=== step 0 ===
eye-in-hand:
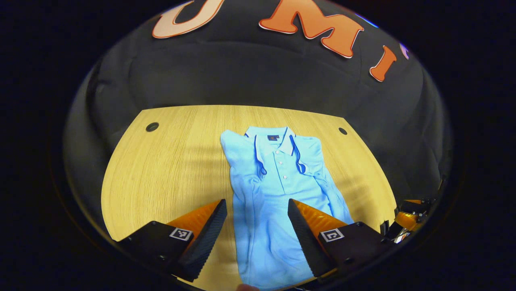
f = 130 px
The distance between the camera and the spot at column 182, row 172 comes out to 29 cm.
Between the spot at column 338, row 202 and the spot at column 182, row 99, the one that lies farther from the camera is the spot at column 182, row 99.
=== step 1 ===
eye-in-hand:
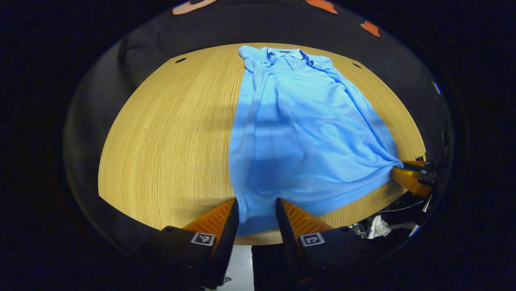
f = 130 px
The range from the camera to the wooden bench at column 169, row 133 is 20 cm.
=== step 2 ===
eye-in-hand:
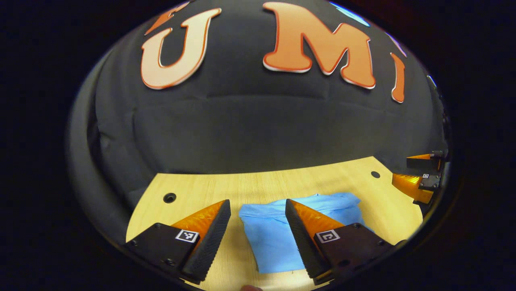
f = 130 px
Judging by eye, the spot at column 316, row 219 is 9 cm from the camera.
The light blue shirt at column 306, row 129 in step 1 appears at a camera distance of 18 cm.
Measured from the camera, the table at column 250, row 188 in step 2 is 43 cm away.
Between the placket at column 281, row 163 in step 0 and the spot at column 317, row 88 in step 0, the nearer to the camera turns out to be the placket at column 281, row 163 in step 0.
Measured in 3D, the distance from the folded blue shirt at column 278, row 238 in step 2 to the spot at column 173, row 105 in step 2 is 50 cm.
